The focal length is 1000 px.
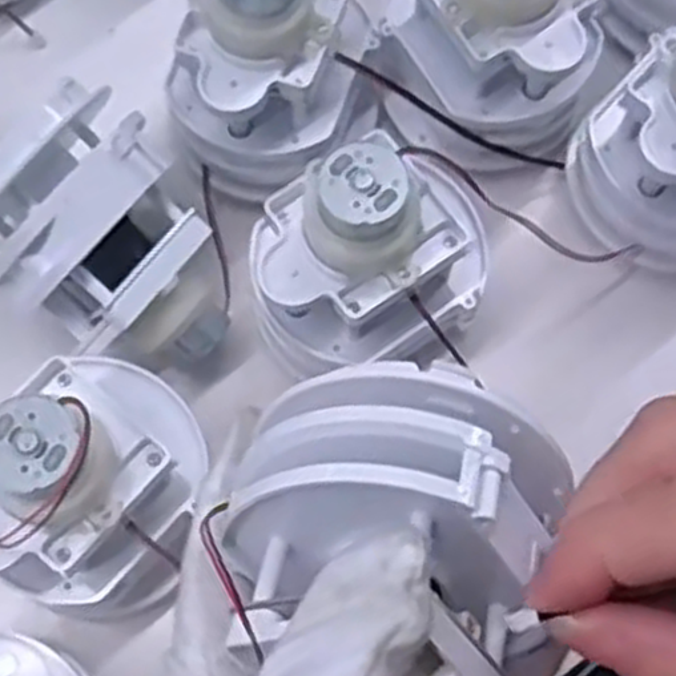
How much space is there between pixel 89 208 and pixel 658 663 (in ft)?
0.630

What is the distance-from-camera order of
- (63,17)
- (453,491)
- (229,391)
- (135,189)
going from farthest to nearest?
(63,17) → (229,391) → (135,189) → (453,491)

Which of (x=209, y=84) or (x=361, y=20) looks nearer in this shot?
(x=209, y=84)

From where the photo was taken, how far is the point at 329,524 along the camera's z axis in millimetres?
199

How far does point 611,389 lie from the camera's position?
351mm

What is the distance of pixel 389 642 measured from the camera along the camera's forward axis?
0.528ft

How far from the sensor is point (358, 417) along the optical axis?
19.4 cm

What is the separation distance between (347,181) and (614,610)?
5.05 inches

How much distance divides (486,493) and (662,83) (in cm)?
16.8

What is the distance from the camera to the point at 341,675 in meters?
0.159

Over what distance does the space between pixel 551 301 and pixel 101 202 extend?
0.155 metres

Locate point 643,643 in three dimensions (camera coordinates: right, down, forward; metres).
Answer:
(0.055, 0.055, 0.177)

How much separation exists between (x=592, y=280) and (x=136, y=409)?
161mm

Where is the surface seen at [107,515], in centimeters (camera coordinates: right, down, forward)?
(-5.9, 4.5, 25.1)

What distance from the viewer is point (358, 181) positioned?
0.258 metres

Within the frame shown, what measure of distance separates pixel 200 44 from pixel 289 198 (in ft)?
0.187

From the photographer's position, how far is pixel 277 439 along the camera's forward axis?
0.643 feet

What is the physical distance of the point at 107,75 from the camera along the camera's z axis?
366 mm

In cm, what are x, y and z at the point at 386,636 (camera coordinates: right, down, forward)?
(0.8, 4.9, 16.1)

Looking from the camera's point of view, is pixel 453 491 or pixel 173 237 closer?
pixel 453 491

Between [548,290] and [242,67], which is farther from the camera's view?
[548,290]

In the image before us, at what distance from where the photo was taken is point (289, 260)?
10.95 inches

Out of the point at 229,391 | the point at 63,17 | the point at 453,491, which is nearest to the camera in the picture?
the point at 453,491
